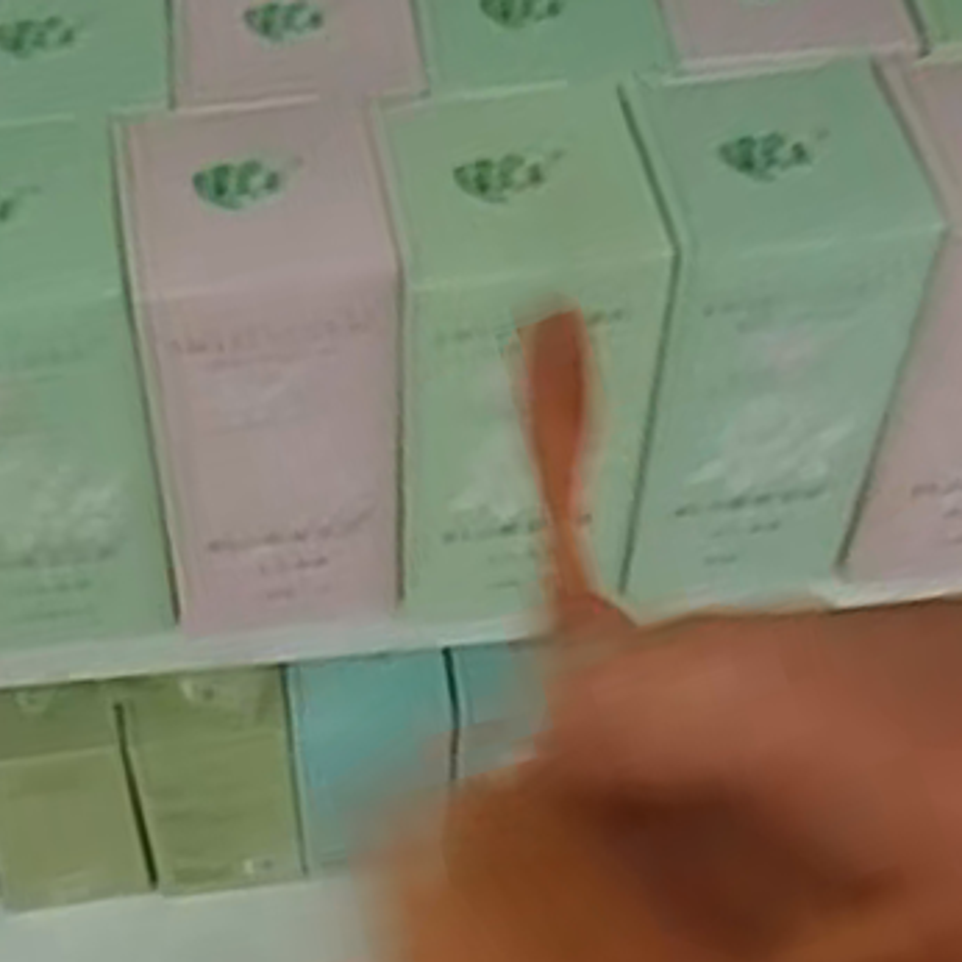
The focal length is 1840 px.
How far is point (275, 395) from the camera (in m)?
0.455
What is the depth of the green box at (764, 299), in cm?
49.3
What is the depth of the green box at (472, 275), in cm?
48.6
